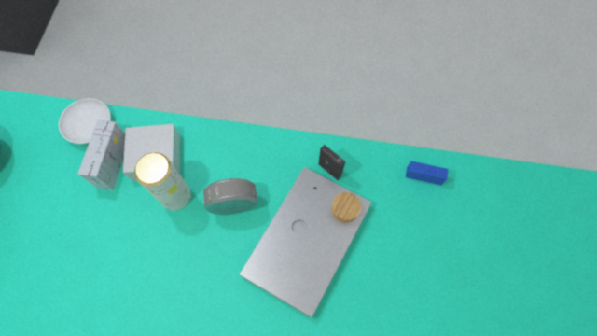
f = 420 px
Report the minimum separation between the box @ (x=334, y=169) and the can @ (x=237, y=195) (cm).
12.0

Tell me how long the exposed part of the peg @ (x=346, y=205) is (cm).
1.8

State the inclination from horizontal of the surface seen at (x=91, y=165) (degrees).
0

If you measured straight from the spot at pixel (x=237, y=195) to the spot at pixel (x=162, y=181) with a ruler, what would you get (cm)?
11.2

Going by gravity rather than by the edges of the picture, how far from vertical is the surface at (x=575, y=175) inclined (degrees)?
90

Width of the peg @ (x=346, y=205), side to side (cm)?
4.7

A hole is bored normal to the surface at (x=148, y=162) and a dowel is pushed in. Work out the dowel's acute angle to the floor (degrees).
90

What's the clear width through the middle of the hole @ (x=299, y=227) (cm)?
2.5

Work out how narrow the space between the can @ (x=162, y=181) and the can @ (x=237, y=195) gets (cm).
3.1

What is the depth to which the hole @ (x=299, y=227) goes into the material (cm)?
0.6

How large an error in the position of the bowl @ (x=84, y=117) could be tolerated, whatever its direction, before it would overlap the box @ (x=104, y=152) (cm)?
0.6

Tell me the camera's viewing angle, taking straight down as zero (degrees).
22

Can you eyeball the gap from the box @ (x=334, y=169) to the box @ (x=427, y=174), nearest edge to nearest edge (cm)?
11.3

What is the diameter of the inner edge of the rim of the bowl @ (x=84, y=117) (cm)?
8.7

